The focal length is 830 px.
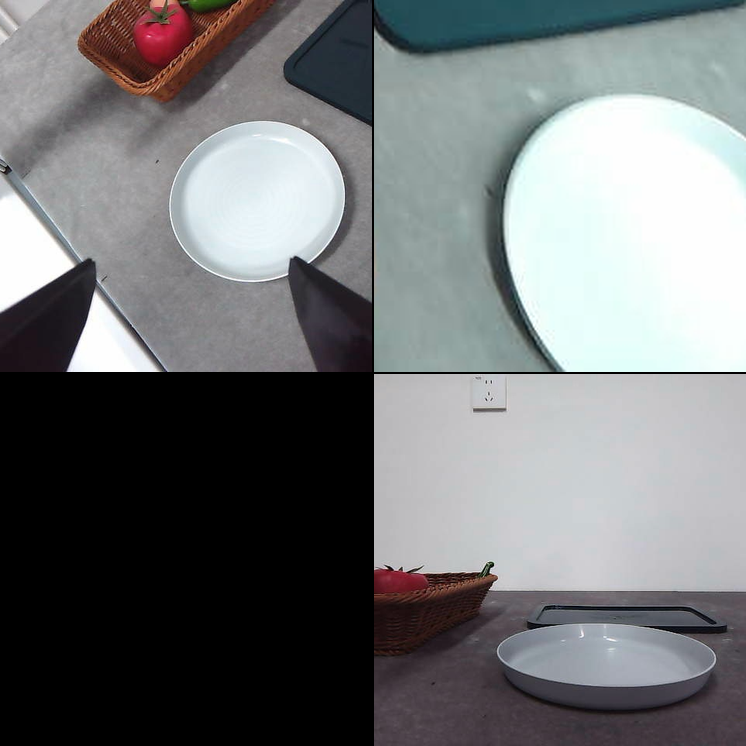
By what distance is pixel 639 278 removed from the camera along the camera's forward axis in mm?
427

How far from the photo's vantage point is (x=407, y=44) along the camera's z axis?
1.417 ft

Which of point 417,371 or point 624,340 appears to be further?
point 624,340

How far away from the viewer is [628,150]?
463mm

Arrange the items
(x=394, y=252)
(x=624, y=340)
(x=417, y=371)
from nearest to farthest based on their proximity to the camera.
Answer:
(x=417, y=371), (x=394, y=252), (x=624, y=340)

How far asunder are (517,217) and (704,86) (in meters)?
0.171

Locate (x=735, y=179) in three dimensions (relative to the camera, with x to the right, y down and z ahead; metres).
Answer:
(0.095, -0.002, 0.482)

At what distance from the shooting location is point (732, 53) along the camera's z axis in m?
0.543

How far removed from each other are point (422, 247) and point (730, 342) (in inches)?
6.47

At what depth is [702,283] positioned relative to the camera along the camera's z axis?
0.442 metres

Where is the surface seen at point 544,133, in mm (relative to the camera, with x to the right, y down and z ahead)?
(-8, -26, 432)

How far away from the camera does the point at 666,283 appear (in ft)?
1.418

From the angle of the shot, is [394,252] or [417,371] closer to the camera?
[417,371]

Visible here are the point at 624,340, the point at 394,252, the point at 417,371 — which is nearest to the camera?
the point at 417,371

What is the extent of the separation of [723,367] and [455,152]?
0.561ft

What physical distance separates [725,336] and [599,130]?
0.410ft

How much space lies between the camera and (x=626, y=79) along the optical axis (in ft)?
1.623

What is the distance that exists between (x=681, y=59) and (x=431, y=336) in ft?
0.808

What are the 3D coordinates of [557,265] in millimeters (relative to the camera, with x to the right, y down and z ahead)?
(-1, 39, 409)

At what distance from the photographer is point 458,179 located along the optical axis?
0.412 m

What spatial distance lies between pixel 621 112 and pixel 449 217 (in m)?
0.120

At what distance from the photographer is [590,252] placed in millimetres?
421
